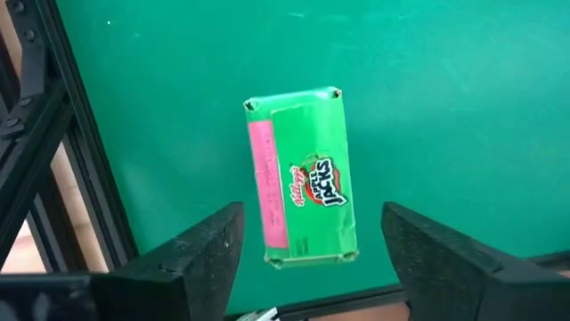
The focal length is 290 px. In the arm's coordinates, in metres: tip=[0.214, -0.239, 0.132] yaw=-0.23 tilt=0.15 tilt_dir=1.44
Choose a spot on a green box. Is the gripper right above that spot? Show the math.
Green box: pixel (296, 120)
Where the gripper would land: (311, 198)
Error right in the image ≈ -0.007 m
Error up in the image ≈ 0.033 m
Image right, in the arm's axes = (cos(yaw), sin(yaw)) = (cos(-0.23), sin(-0.23)) = (0.974, -0.228)
Image up, in the arm's axes = (-sin(yaw), cos(yaw)) = (0.228, 0.974)
Move = error right × image right + error up × image up = -0.007 × (0.974, -0.228) + 0.033 × (0.228, 0.974) = (0.001, 0.034) m
New position = tip + move = (0.214, -0.239) + (0.001, 0.034) = (0.215, -0.205) m
Length of the move = √(0.001² + 0.034²) = 0.034 m
Lined up (within 0.02 m)? 0.034 ≥ 0.02, so no
